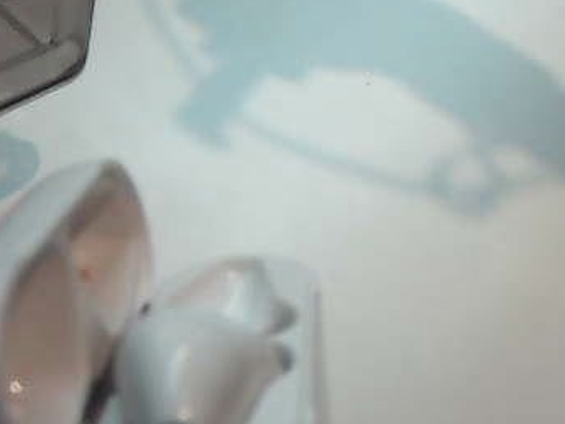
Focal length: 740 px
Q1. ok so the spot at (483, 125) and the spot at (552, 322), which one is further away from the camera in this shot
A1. The spot at (483, 125)

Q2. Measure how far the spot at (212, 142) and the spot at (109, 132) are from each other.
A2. 37 millimeters

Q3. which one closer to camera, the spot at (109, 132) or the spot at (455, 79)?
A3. The spot at (109, 132)

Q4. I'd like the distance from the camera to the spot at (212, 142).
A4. 283 millimeters

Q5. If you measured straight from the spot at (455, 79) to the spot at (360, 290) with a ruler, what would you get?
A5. 136 millimeters

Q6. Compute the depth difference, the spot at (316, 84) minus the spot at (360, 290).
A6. 59 millimeters

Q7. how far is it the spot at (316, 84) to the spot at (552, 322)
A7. 136 millimeters

